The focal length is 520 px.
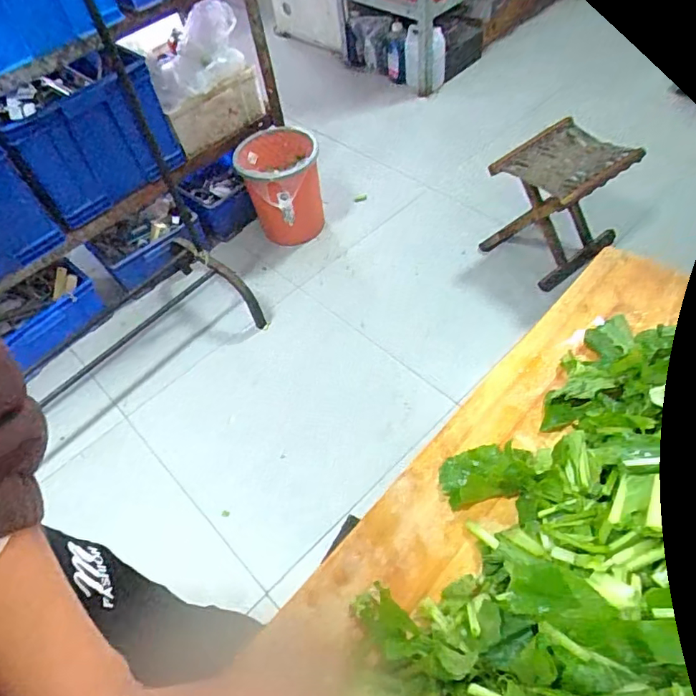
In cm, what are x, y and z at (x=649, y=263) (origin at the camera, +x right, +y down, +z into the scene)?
(26.6, -7.4, 46.2)

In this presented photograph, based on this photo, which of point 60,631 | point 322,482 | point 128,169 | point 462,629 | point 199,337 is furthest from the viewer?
point 199,337

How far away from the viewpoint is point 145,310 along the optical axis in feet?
4.954

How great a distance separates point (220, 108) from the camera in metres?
1.441

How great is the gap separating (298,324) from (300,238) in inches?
12.11

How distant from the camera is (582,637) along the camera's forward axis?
26.4 centimetres

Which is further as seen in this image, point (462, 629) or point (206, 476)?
point (206, 476)

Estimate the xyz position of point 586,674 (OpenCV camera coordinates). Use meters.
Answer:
(0.117, 0.161, 0.258)

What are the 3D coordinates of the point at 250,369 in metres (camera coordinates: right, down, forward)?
(-0.264, 0.057, 1.412)

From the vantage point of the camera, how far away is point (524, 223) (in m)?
1.539

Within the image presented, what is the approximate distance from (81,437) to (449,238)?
1.172 m

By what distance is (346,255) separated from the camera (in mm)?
1627

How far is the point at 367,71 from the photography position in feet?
7.951

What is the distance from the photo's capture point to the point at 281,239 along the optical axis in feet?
5.374

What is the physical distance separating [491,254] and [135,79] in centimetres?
104.6

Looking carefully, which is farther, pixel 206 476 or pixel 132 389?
pixel 132 389

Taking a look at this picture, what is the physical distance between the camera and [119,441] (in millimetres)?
1278

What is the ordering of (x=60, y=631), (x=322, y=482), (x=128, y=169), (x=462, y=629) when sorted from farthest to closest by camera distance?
(x=128, y=169)
(x=322, y=482)
(x=462, y=629)
(x=60, y=631)

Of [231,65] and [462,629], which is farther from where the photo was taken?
[231,65]

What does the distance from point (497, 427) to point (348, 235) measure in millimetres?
1407

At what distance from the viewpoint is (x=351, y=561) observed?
1.137 feet

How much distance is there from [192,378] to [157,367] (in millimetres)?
115

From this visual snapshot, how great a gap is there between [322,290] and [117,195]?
1.953 ft
